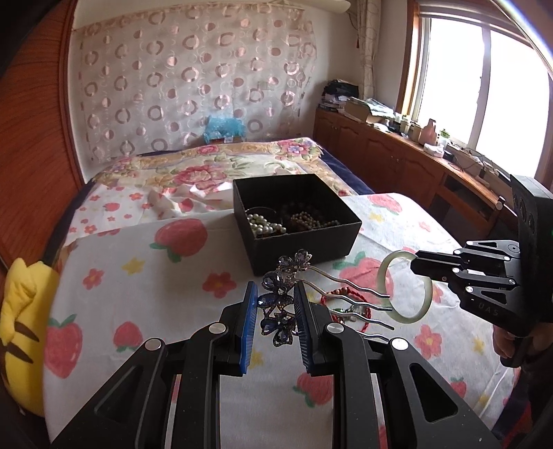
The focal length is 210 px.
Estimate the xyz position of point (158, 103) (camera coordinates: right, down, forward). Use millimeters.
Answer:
(-1028, -1147, 1379)

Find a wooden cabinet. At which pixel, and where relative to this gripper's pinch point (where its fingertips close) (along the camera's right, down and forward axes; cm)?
(415, 166), offset (92.7, -49.2, 101.2)

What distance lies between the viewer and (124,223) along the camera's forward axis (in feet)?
2.068

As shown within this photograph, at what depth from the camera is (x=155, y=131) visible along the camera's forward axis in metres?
1.535

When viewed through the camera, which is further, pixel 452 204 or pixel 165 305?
pixel 452 204

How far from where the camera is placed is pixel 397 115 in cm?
142.6

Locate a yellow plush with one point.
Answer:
(21, 332)

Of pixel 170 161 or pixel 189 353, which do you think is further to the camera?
pixel 170 161

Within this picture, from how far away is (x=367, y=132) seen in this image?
4.776ft

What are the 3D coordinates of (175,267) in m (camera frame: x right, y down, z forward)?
(-0.118, 0.039, 0.229)

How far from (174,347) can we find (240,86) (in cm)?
209.5

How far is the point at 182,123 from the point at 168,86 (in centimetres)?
40.0

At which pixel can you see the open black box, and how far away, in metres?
(346, 238), 0.239 metres

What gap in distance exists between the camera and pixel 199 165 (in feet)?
3.531

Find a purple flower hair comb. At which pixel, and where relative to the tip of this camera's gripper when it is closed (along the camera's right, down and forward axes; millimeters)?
(282, 304), offset (4, 5, -14)

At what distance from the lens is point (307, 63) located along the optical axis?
156.6cm

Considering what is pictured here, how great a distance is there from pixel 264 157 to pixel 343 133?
98.9cm

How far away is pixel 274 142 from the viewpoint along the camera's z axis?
1.339 meters

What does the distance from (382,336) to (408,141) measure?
1.606 metres

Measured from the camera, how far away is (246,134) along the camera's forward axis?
1.908 m
